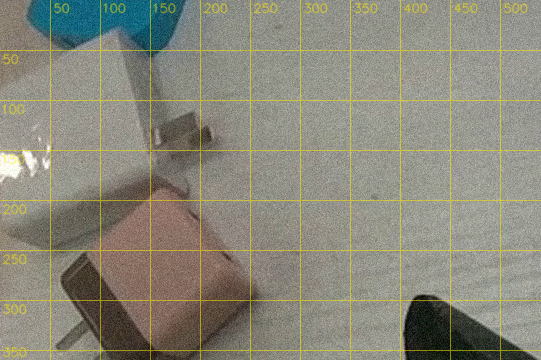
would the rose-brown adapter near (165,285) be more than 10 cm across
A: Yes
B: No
B
